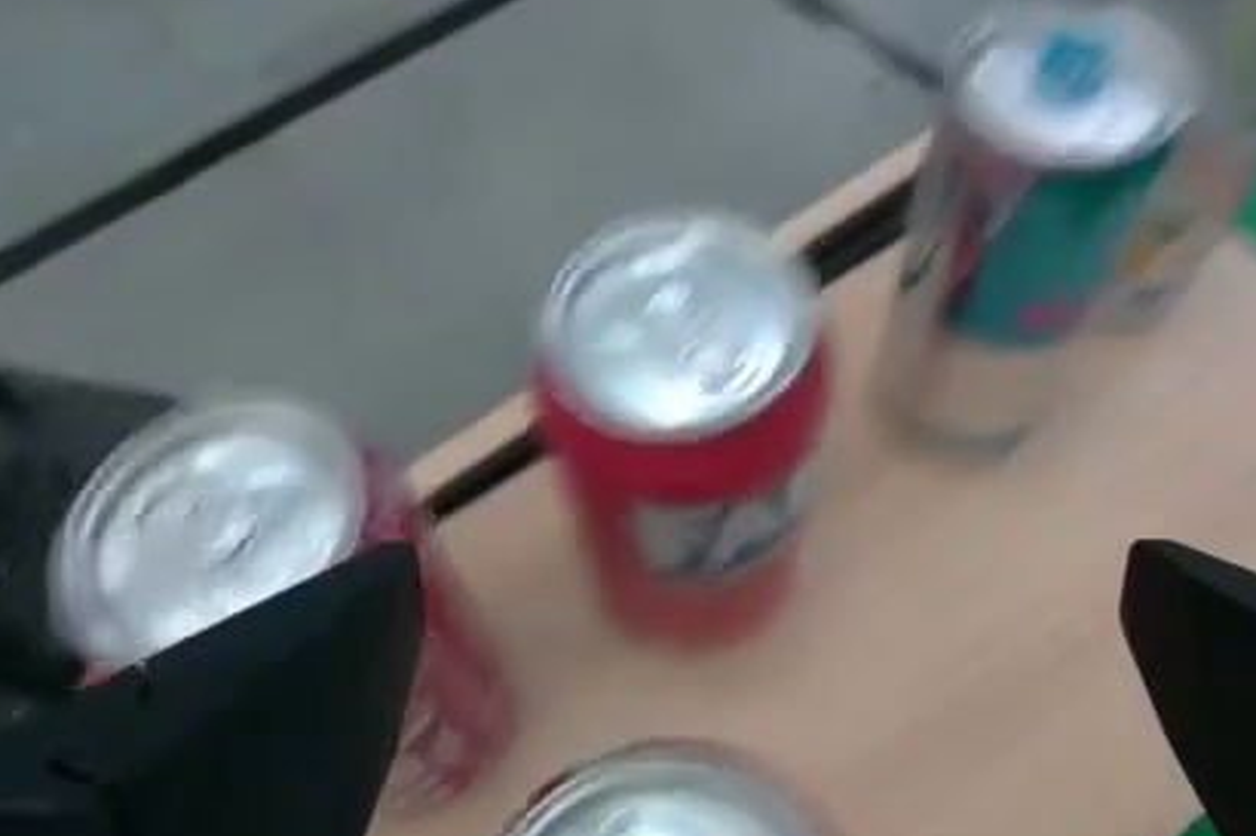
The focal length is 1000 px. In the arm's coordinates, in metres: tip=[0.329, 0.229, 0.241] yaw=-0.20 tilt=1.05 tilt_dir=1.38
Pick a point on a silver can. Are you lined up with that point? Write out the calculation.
Silver can: pixel (1079, 87)
Spot straight below the gripper: (758, 760)
Offset right in the image ≈ 0.075 m
Offset up in the image ≈ 0.137 m
Image right, in the arm's axes = (cos(yaw), sin(yaw)) = (cos(-0.20), sin(-0.20)) = (0.980, -0.199)
Image up, in the arm's axes = (-sin(yaw), cos(yaw)) = (0.199, 0.980)
Move = offset right * image right + offset up * image up = 0.075 * (0.980, -0.199) + 0.137 * (0.199, 0.980) = (0.101, 0.119) m
New position = tip + move = (0.329, 0.229) + (0.101, 0.119) = (0.430, 0.348) m
Distance to move = sqrt(0.101^2 + 0.119^2) = 0.156 m
Lined up (within 0.02 m)? 0.156 >= 0.02, so no
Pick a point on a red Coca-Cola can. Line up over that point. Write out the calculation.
Red Coca-Cola can: pixel (684, 347)
Spot straight below the gripper: (758, 760)
Offset right in the image ≈ -0.010 m
Offset up in the image ≈ 0.076 m
Image right, in the arm's axes = (cos(yaw), sin(yaw)) = (cos(-0.20), sin(-0.20)) = (0.980, -0.199)
Image up, in the arm's axes = (-sin(yaw), cos(yaw)) = (0.199, 0.980)
Move = offset right * image right + offset up * image up = -0.010 * (0.980, -0.199) + 0.076 * (0.199, 0.980) = (0.005, 0.076) m
New position = tip + move = (0.329, 0.229) + (0.005, 0.076) = (0.334, 0.305) m
Distance to move = sqrt(0.005^2 + 0.076^2) = 0.076 m
Already lined up (within 0.02 m)? 0.076 >= 0.02, so no
